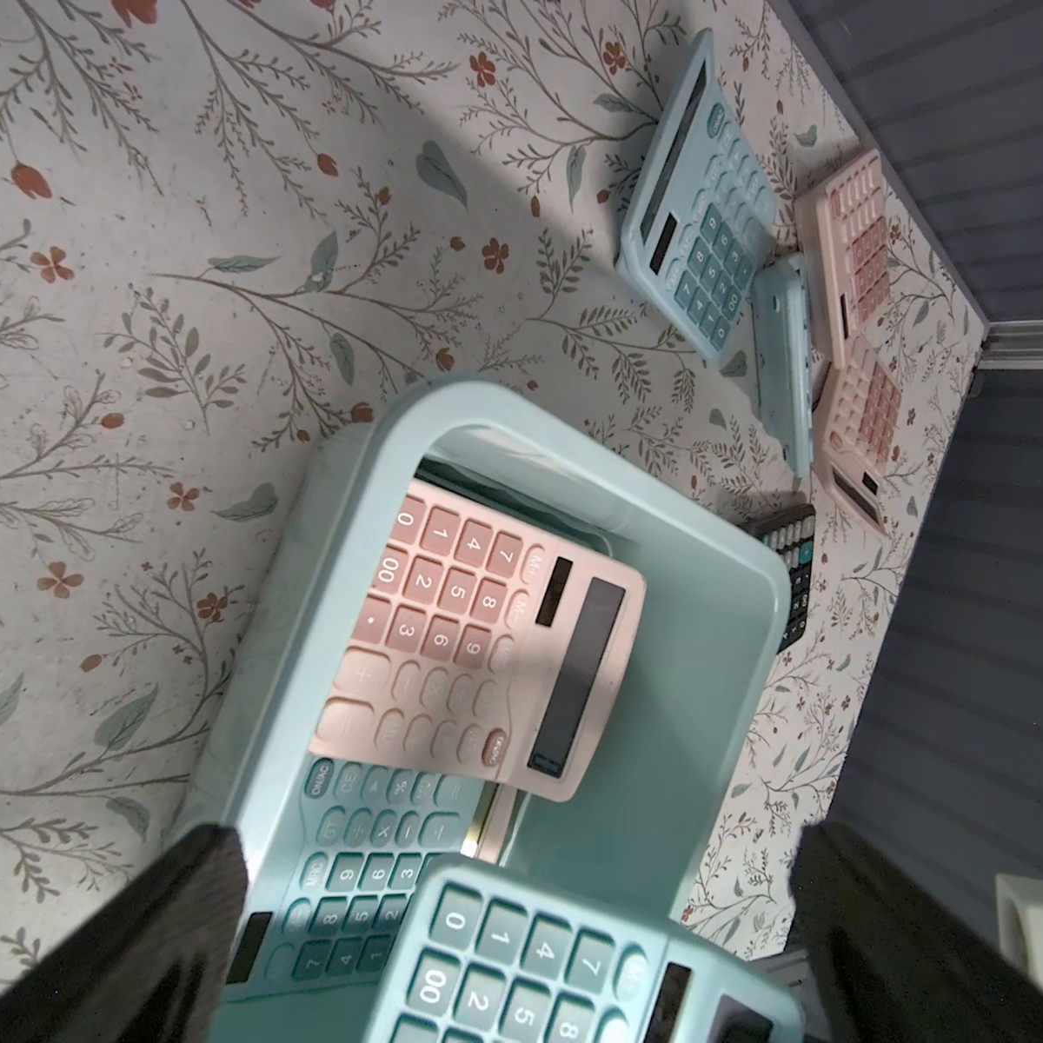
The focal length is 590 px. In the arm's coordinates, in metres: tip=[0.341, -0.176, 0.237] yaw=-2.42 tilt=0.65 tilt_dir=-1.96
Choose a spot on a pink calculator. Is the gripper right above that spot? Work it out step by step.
Pink calculator: at (491, 642)
Going straight down, the gripper lands at: (347, 670)
Offset right in the picture ≈ 0.092 m
Offset up in the picture ≈ -0.039 m (measured parallel to the ground, though from here the point appears above the landing spot)
Picture right, in the arm's axes = (cos(yaw), sin(yaw)) = (cos(-2.42), sin(-2.42)) = (-0.751, -0.661)
Picture up, in the arm's axes = (-sin(yaw), cos(yaw)) = (0.661, -0.751)
Move = offset right · picture right + offset up · picture up = 0.092 · (-0.751, -0.661) + (-0.039) · (0.661, -0.751) = (-0.095, -0.032) m
Goal = tip + move = (0.341, -0.176) + (-0.095, -0.032) = (0.246, -0.208) m
Length of the move = √((-0.095)² + (-0.032)²) = 0.100 m
Lined up (within 0.02 m)? 0.100 ≥ 0.02, so no
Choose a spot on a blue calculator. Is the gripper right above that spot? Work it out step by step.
Blue calculator: at (375, 820)
Going straight down, the gripper lands at: (347, 670)
Offset right in the picture ≈ 0.042 m
Offset up in the picture ≈ -0.121 m
Picture right, in the arm's axes = (cos(yaw), sin(yaw)) = (cos(-2.42), sin(-2.42)) = (-0.751, -0.661)
Picture up, in the arm's axes = (-sin(yaw), cos(yaw)) = (0.661, -0.751)
Move = offset right · picture right + offset up · picture up = 0.042 · (-0.751, -0.661) + (-0.121) · (0.661, -0.751) = (-0.112, 0.063) m
Goal = tip + move = (0.341, -0.176) + (-0.112, 0.063) = (0.229, -0.113) m
Length of the move = √((-0.112)² + 0.063²) = 0.129 m
Lined up (within 0.02 m)? 0.129 ≥ 0.02, so no
